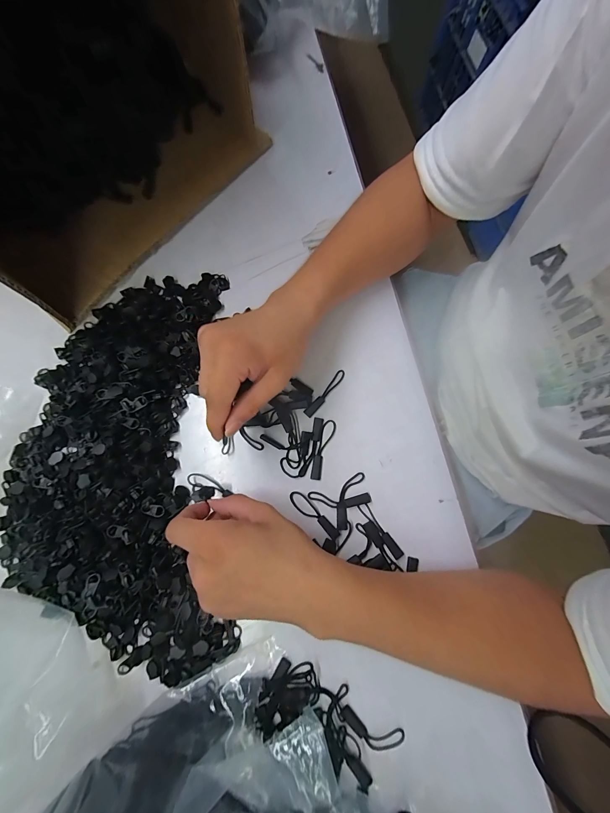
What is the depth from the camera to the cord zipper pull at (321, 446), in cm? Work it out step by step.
Edges: (328, 420), (310, 479)
Real size across the line of sight ≈ 6.1 cm
Size in the image = √((328 - 310)² + (479 - 420)²) = 62 px
Focal length ≈ 300 px
Distance = focal length × real size / size in the image = 300 × 6.1 / 62 = 29.5 cm
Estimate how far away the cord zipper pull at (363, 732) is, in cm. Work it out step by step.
Edges: (340, 714), (402, 742)
Real size across the line of sight ≈ 5.7 cm
Size in the image = √((402 - 340)² + (742 - 714)²) = 68 px
Distance = focal length × real size / size in the image = 300 × 5.7 / 68 = 25.1 cm
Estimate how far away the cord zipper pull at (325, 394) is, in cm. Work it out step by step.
Edges: (344, 371), (306, 415)
Real size across the line of sight ≈ 6.0 cm
Size in the image = √((344 - 306)² + (415 - 371)²) = 58 px
Distance = focal length × real size / size in the image = 300 × 6.0 / 58 = 31.0 cm
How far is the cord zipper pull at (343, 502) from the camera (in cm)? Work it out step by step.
Edges: (358, 472), (339, 530)
Real size across the line of sight ≈ 5.8 cm
Size in the image = √((358 - 339)² + (530 - 472)²) = 61 px
Distance = focal length × real size / size in the image = 300 × 5.8 / 61 = 28.5 cm
